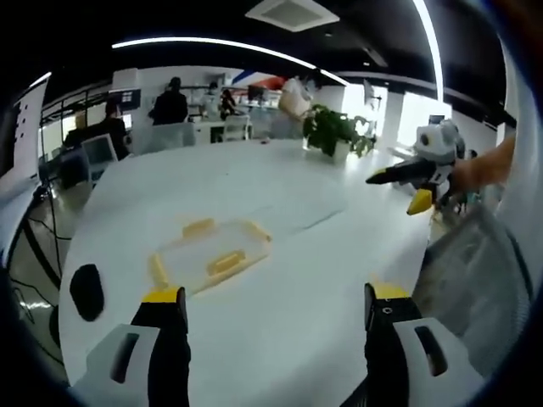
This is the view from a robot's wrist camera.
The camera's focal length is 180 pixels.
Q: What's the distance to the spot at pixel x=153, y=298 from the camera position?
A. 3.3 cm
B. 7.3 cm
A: B.
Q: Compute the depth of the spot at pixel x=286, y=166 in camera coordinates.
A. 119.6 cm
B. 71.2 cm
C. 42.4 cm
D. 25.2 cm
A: B.
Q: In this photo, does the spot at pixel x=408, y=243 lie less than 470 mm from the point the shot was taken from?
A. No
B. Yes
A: B.
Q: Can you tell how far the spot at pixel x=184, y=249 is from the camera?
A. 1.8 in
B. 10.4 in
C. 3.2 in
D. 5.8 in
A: B.
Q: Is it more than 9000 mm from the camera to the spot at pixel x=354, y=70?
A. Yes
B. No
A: B.
